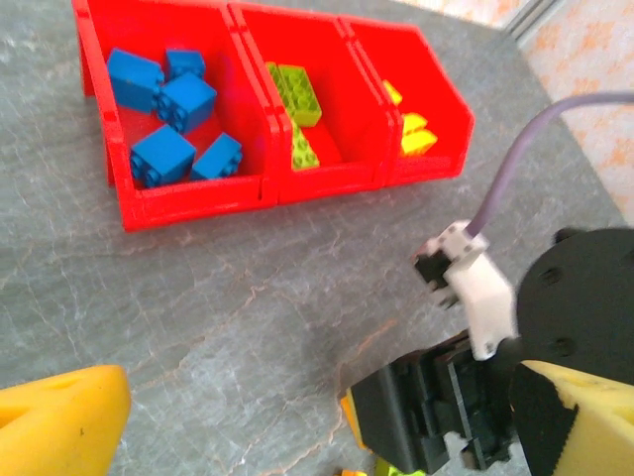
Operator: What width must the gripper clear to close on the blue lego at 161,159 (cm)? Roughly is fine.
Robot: 5
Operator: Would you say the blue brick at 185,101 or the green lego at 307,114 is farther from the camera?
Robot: green lego
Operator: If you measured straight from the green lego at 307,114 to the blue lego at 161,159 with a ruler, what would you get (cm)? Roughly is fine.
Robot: 16
